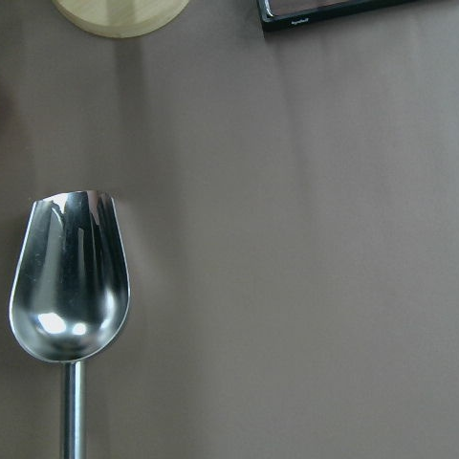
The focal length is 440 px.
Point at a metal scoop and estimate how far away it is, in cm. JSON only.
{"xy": [69, 288], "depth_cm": 37.4}
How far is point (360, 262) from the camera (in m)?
0.402
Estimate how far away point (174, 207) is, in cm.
40.5
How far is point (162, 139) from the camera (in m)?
0.410
